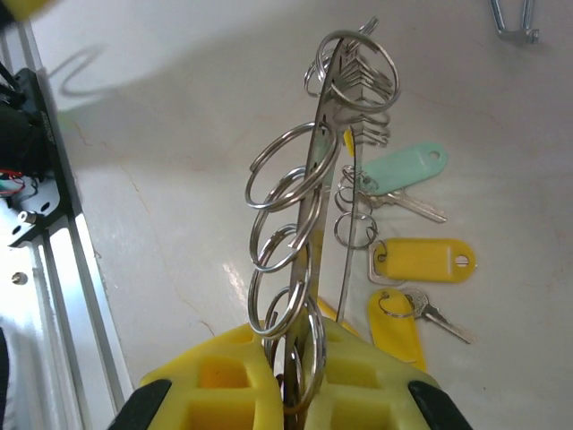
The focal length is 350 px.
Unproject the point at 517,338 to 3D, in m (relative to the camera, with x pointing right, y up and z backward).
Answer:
(0.107, -0.057, -0.160)

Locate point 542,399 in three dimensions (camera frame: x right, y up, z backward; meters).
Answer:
(0.111, -0.080, -0.151)

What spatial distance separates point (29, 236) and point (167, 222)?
144 millimetres

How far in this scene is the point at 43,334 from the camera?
0.27 m

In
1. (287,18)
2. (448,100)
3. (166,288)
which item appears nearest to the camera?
(448,100)

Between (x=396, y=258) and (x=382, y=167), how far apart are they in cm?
5.5

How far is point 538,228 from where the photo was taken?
0.17m

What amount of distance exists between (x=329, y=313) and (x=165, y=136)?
187 mm

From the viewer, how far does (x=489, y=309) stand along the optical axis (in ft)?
0.55

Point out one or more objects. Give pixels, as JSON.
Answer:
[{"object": "keyring", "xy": [320, 173]}]

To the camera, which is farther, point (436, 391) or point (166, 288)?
point (166, 288)

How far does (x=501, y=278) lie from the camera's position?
169 mm

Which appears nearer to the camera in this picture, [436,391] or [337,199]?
[436,391]

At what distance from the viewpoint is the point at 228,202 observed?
0.784 feet

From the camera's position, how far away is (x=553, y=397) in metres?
0.15

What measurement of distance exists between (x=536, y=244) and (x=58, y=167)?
1.179ft

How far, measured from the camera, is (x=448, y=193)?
0.19m

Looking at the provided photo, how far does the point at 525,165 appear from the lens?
18.0 cm
